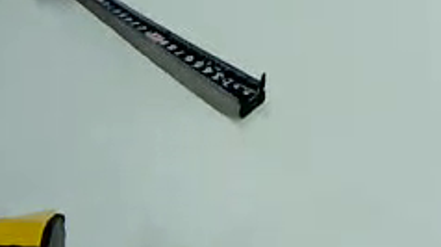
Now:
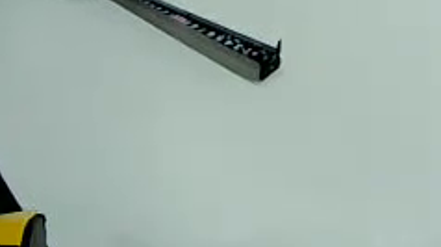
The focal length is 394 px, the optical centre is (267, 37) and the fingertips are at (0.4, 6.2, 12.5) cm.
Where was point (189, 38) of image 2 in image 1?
[166, 61]
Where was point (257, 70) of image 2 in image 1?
[237, 106]
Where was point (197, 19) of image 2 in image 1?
[175, 39]
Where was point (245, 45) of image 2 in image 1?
[226, 75]
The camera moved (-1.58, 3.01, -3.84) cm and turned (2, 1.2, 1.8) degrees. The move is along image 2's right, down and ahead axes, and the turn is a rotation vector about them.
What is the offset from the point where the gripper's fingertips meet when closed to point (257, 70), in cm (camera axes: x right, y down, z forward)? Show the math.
In image 1: (237, 106)
Lens distortion: small
Without the rotation = (237, 106) rotated by (-2, -1.2, -1.8) degrees = (231, 121)
Shift in y = 121 - 70 = 51 px
Pixels from centre = 121 - 37 = 84 px
Depth = (focal length × move down - pixels from centre × move ahead) / shift = (394 × 3.01 - 84 × (-3.84)) / 51 = (1185.94 - (-322.56)) / 51 = 1508.5 / 51 = 29.6 cm
Right of the camera = (x - centre x) × depth / focal length = (257 - 267) × 29.6 / 394 = -0.8 cm
Down from the camera = (y - centre y) × depth / focal length = (70 - 37) × 29.6 / 394 = 2.5 cm
From the fingertips = (right, down, depth) - fingertips = (-0.8, 2.5, 29.6) - (0.4, 6.2, 12.5) = (-1.2, -3.7, 17.1) cm
Between the fingers? no
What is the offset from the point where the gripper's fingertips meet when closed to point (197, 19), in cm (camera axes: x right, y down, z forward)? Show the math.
In image 1: (175, 39)
Lens distortion: small
Without the rotation = (175, 39) rotated by (-2, -1.2, -1.8) degrees = (166, 56)
Shift in y = 56 - 19 = 37 px
Pixels from centre = 56 - 37 = 19 px
Depth = (focal length × move down - pixels from centre × move ahead) / shift = (394 × 3.01 - 19 × (-3.84)) / 37 = (1185.94 - (-72.96)) / 37 = 1258.9 / 37 = 34.0 cm
Right of the camera = (x - centre x) × depth / focal length = (197 - 267) × 34.0 / 394 = -6.0 cm
Down from the camera = (y - centre y) × depth / focal length = (19 - 37) × 34.0 / 394 = -1.6 cm
From the fingertips = (right, down, depth) - fingertips = (-6.0, -1.6, 34.0) - (0.4, 6.2, 12.5) = (-6.4, -7.8, 21.5) cm
Between the fingers? no
